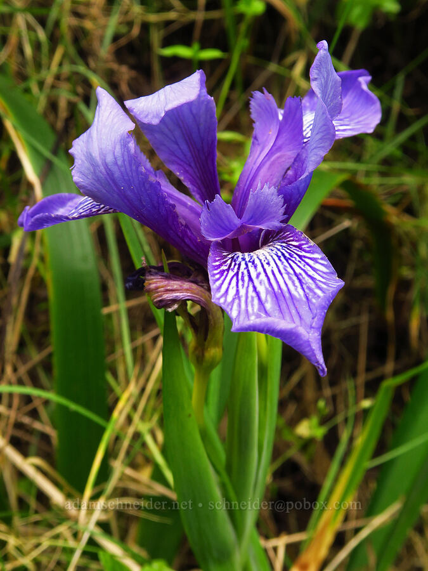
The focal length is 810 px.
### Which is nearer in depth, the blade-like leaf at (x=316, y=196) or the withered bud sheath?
withered bud sheath

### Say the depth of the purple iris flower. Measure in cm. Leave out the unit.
16.8

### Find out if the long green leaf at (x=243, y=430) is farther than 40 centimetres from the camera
no

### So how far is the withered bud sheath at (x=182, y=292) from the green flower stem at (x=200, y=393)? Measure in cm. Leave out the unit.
3.1

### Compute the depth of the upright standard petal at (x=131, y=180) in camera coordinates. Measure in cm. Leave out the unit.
16.7

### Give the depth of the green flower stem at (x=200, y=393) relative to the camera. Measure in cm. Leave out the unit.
18.6

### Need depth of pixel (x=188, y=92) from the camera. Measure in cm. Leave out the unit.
16.4

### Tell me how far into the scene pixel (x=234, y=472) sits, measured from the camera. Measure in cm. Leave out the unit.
19.7

